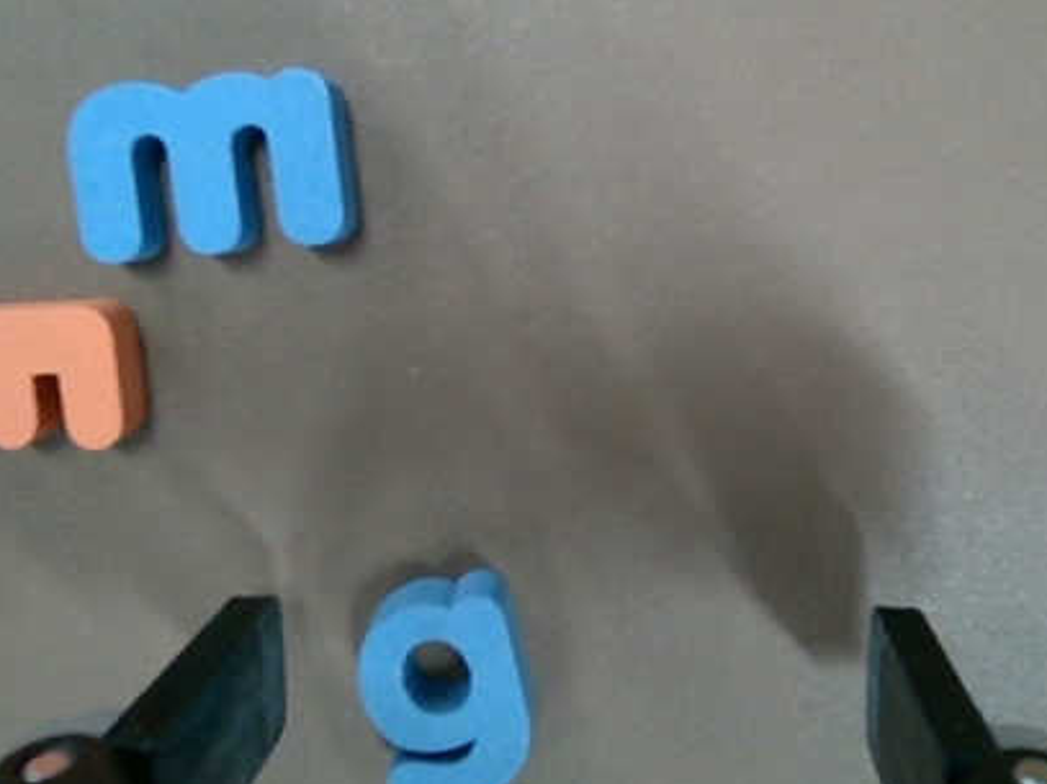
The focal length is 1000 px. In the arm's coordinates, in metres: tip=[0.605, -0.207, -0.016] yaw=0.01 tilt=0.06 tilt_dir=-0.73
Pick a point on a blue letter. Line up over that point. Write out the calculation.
Blue letter: pixel (459, 733)
Going straight down, the gripper lands at: (578, 652)
Gap right in the image ~ -0.017 m
Gap up in the image ~ -0.003 m
Image right, in the arm's axes = (cos(yaw), sin(yaw)) = (cos(0.01), sin(0.01)) = (1.000, 0.010)
Image up, in the arm's axes = (-sin(yaw), cos(yaw)) = (-0.010, 1.000)
Move = gap right * image right + gap up * image up = -0.017 * (1.000, 0.010) + (-0.003) * (-0.010, 1.000) = (-0.017, -0.003) m
Target = tip + move = (0.605, -0.207) + (-0.017, -0.003) = (0.588, -0.210) m
Length of the move = sqrt((-0.017)**2 + (-0.003)**2) = 0.017 m
Lined up before the move (within 0.02 m)? 0.017 < 0.02, so yes
